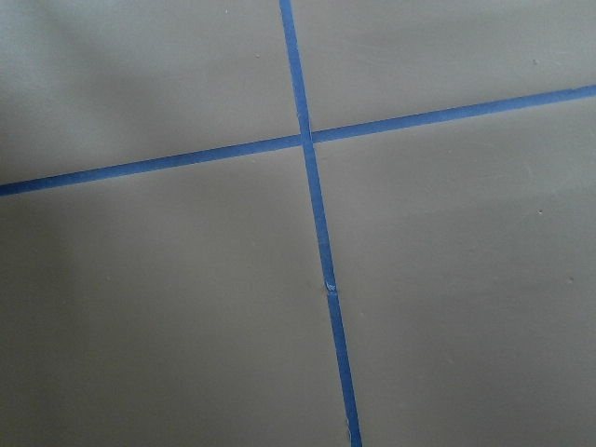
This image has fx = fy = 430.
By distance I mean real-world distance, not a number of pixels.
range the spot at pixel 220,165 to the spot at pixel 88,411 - 25 cm
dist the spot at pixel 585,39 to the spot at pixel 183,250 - 40 cm
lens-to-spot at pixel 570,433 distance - 38 cm
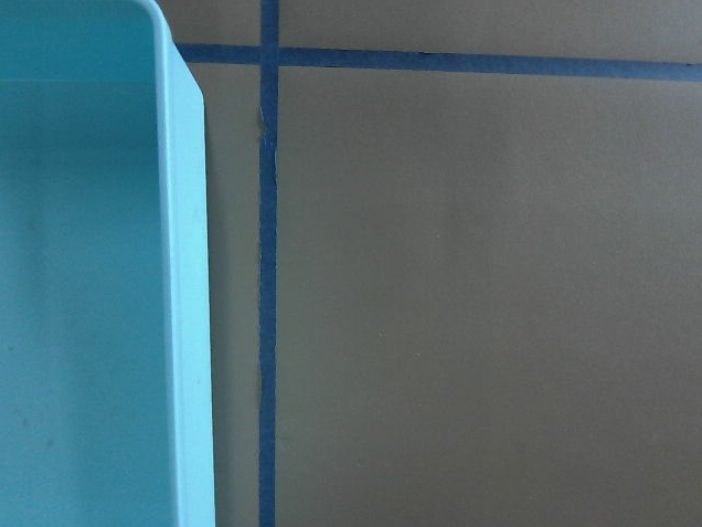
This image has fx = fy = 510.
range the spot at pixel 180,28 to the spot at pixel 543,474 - 35 cm
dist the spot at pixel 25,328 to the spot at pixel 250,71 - 20 cm
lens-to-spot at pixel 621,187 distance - 31 cm
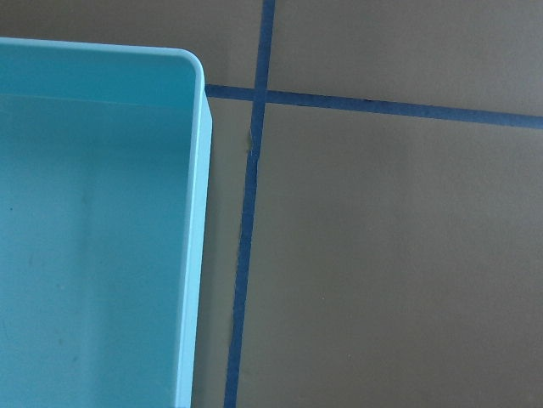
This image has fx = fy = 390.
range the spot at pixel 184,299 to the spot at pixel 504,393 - 28 cm
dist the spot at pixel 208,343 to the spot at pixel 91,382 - 10 cm
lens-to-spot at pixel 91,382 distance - 32 cm
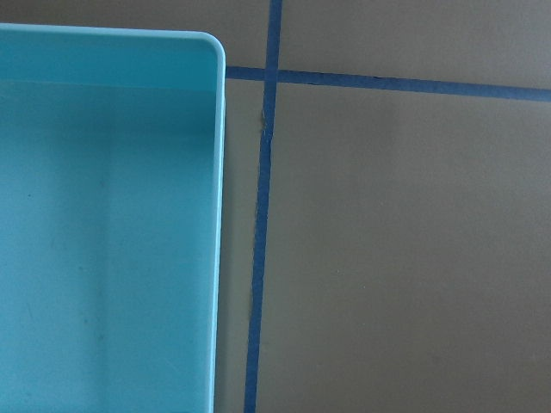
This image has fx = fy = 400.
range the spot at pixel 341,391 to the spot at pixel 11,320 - 29 cm
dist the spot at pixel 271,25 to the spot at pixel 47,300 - 30 cm
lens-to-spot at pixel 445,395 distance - 35 cm
